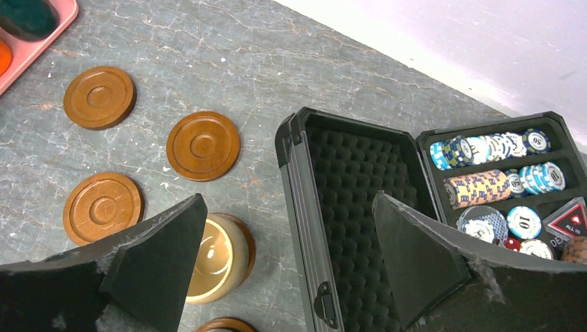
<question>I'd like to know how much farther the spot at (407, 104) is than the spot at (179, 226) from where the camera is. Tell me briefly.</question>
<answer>The spot at (407, 104) sits 36.1cm further back.</answer>
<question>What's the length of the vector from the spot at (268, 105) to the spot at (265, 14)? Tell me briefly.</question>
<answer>Roughly 17.9cm.</answer>
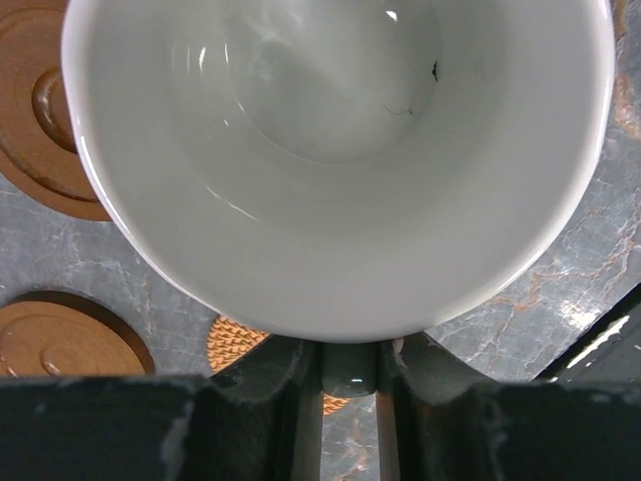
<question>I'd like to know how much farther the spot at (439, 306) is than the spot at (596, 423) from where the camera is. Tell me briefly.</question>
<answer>The spot at (439, 306) sits 6.0cm further back.</answer>
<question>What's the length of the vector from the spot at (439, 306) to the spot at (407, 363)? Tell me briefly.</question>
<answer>Roughly 1.5cm.</answer>
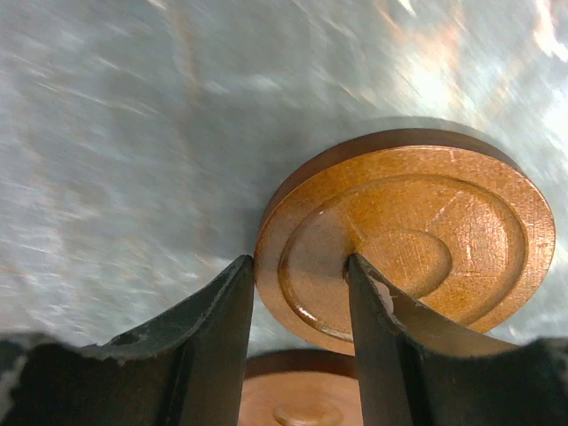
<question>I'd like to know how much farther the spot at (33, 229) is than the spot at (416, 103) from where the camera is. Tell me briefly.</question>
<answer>The spot at (33, 229) sits 4.1cm further back.</answer>
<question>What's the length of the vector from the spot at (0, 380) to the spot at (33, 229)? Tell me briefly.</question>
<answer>Roughly 14.0cm.</answer>
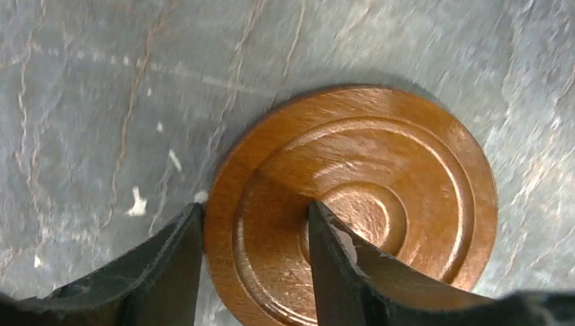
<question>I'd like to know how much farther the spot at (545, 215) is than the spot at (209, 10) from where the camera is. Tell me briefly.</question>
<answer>The spot at (545, 215) sits 3.9cm further back.</answer>
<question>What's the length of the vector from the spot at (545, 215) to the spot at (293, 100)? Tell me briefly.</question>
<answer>Roughly 11.5cm.</answer>
